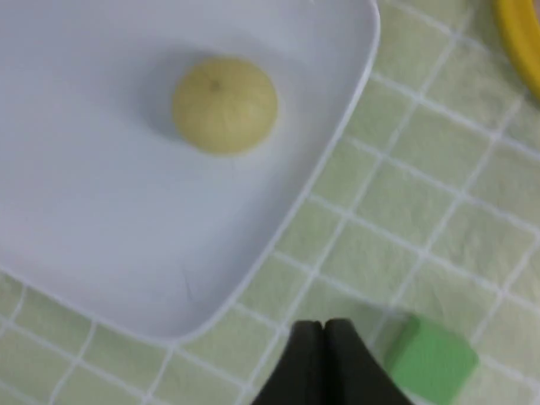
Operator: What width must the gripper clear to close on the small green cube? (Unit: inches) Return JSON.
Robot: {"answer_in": 1.6}
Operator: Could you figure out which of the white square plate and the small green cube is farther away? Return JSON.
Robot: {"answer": "white square plate"}
